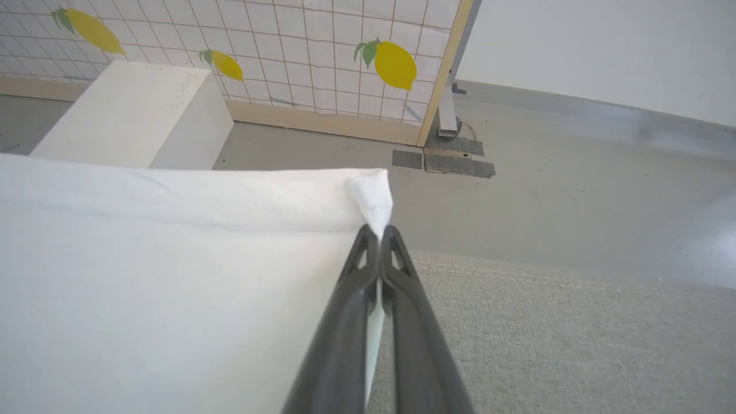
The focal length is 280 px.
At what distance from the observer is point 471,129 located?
0.745 meters

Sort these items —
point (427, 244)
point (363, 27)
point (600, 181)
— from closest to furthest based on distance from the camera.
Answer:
point (363, 27), point (427, 244), point (600, 181)

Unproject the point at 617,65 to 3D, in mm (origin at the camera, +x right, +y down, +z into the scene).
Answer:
(572, -324, 626)

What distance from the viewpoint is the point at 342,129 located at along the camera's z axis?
682mm

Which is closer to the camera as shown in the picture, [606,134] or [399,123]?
[399,123]

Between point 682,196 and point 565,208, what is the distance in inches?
13.24

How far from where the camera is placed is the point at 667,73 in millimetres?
619

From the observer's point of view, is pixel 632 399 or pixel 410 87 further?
pixel 410 87

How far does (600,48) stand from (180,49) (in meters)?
0.880

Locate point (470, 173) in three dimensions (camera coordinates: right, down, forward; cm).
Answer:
(24.2, -7.6, 66.7)

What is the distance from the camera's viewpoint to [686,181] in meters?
0.696

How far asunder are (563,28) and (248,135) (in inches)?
29.24

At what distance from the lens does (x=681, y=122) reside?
0.729 meters

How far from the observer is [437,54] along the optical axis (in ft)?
1.628

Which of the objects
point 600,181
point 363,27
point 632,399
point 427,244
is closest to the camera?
point 632,399

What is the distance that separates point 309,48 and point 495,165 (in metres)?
0.489

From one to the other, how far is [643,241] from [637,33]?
17.40 inches

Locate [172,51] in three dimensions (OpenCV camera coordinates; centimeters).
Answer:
(-39.2, -31.0, 55.0)

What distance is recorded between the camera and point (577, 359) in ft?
0.511

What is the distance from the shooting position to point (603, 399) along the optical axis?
14.2 cm

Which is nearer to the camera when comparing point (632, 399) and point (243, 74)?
point (632, 399)

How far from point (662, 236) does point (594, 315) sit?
667 mm

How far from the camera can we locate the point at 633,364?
0.512ft
